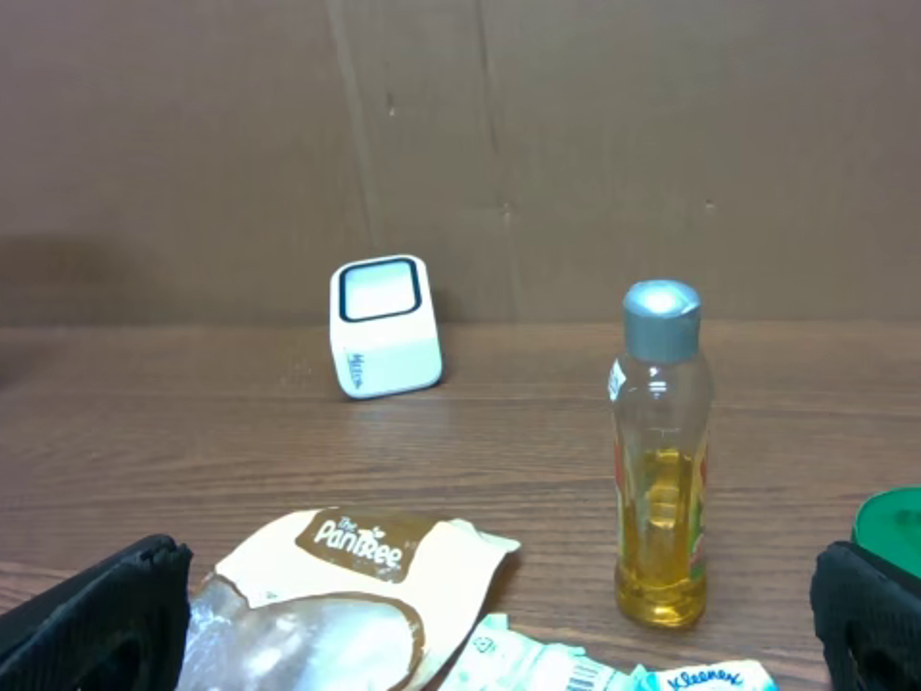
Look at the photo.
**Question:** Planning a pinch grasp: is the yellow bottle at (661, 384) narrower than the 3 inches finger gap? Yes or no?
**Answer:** yes

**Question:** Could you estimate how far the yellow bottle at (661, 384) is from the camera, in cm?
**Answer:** about 25 centimetres

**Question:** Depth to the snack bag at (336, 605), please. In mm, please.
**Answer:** about 305 millimetres

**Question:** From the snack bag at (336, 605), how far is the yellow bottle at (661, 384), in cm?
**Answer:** about 19 centimetres

